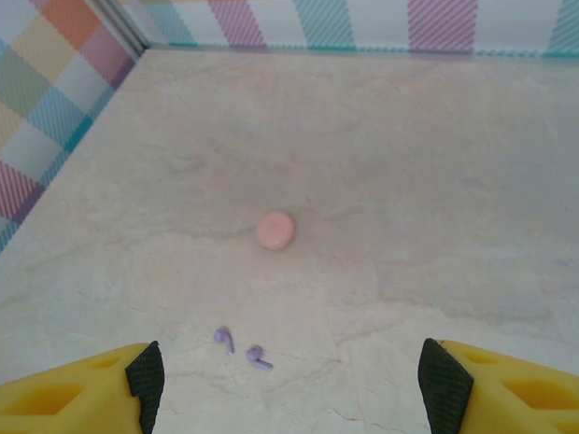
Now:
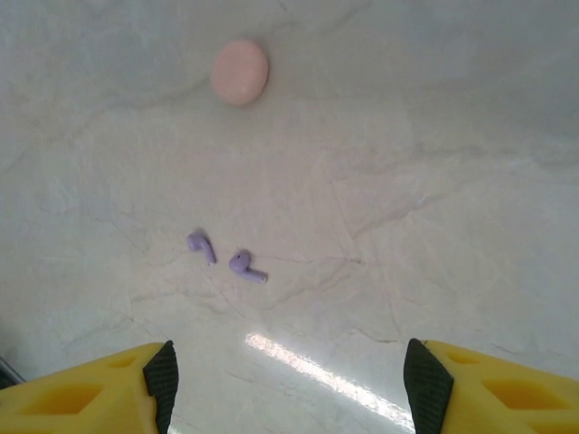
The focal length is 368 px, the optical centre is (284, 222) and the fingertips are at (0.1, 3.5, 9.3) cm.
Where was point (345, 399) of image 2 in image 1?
out of view
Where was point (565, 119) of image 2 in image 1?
[456, 291]
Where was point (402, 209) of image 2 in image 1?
[369, 330]
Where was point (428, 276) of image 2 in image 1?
[382, 375]
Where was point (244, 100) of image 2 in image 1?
[275, 247]
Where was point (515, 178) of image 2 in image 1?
[432, 320]
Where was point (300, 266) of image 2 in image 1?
[297, 361]
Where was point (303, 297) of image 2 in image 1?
[296, 383]
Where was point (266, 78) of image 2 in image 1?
[292, 237]
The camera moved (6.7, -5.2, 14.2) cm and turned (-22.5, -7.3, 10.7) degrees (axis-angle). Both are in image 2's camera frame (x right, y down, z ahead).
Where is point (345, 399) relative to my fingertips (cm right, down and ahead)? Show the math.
In image 1: out of view, so can't triangulate
Estimated depth ≈ 24.9 cm
Right of the camera = (x - centre x) * depth / focal length = (345 - 284) * 24.9 / 368 = 4.1 cm
Down from the camera = (y - centre y) * depth / focal length = (399 - 222) * 24.9 / 368 = 12.0 cm
From the fingertips = (right, down, depth) - fingertips = (4.1, 12.0, 24.9) - (0.1, 3.5, 9.3) = (4.0, 8.5, 15.6) cm
Between the fingers? no
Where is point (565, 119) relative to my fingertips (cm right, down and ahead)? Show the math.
In image 1: (456, 291)
Lens distortion: small
With the camera's turn undone = (456, 291) rotated by (22.5, 7.3, -10.7) degrees = (519, 103)
Shift in x = 519 - 565 = -46 px
Pixels from centre = 519 - 284 = 235 px
Depth = (focal length * move right - pixels from centre * move ahead) / shift = (368 * 6.7 - 235 * 14.2) / (-46) = (2465.6 - 3337) / (-46) = -871.4 / (-46) = 18.9 cm
Right of the camera ≈ 14.6 cm
Down from the camera ≈ -5.4 cm
From the fingertips = (right, down, depth) - fingertips = (14.6, -5.4, 18.9) - (0.1, 3.5, 9.3) = (14.5, -8.9, 9.6) cm
Between the fingers? no
